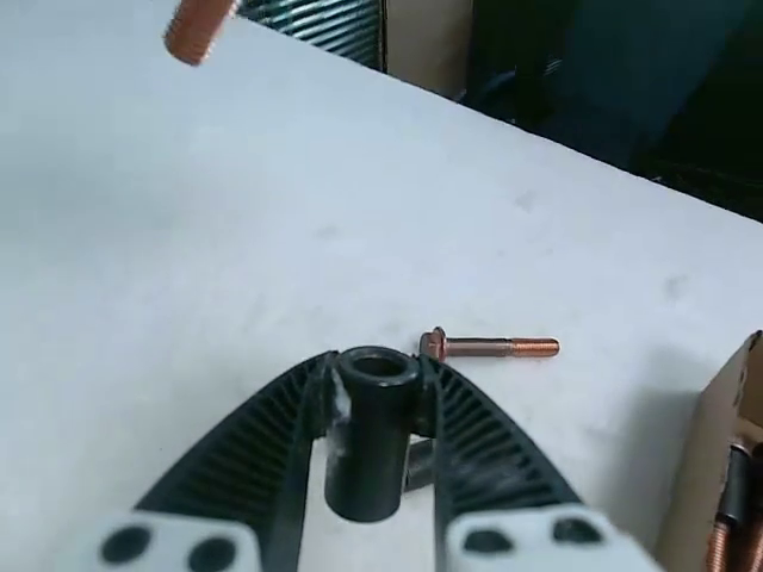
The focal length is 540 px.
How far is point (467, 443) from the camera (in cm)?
9.5
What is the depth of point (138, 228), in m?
0.318
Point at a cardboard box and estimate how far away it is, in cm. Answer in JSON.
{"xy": [730, 405], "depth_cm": 22.1}
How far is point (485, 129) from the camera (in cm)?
45.5
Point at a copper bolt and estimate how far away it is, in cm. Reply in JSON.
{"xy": [435, 344], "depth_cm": 25.8}
